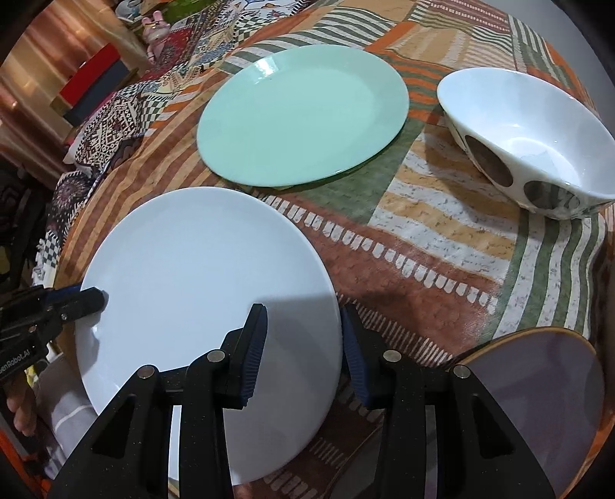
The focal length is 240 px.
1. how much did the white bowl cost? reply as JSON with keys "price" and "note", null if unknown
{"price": null, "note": "can't tell the price from the photo"}
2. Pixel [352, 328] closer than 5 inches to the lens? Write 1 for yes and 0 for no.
1
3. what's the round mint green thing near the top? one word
plate
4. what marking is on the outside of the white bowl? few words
large dark ovals
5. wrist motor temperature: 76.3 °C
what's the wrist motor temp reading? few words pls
76.3 °C
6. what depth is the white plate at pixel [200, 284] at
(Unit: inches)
5.3 inches
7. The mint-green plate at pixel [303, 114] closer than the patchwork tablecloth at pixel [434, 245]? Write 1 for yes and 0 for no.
0
